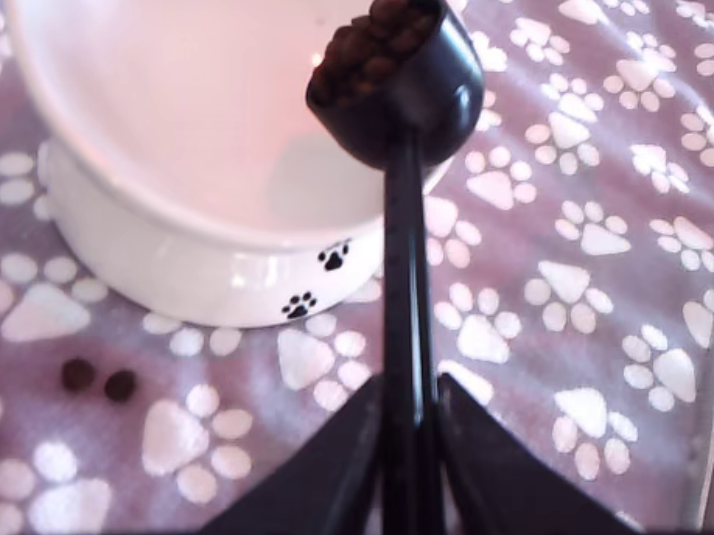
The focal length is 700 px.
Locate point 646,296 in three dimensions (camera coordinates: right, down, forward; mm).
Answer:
(116, 12, 279)

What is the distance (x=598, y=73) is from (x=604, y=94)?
0.014 m

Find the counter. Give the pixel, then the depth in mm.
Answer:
[577, 252], 282 mm

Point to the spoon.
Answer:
(399,95)

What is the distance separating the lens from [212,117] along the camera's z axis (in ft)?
0.703

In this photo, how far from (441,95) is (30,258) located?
13.4cm

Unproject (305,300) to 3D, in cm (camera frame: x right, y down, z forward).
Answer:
(-1.6, 1.1, 22.6)

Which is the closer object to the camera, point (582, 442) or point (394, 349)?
point (394, 349)

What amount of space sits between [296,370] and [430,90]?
3.89 inches

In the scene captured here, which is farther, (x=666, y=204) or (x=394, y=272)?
(x=666, y=204)

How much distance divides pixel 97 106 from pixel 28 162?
2.55 inches

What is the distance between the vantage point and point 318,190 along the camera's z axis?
20.6 centimetres

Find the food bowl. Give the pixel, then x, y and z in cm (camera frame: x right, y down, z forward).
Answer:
(190,66), at (-5.1, -6.2, 21.7)

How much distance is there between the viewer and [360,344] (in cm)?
23.3

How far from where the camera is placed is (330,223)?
0.191 m

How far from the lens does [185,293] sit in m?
0.212

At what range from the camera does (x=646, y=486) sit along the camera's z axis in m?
0.235

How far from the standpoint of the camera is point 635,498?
0.232 m

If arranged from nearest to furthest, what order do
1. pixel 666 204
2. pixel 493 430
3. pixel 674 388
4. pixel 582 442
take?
pixel 493 430, pixel 582 442, pixel 674 388, pixel 666 204

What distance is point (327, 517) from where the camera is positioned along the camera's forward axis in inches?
3.33
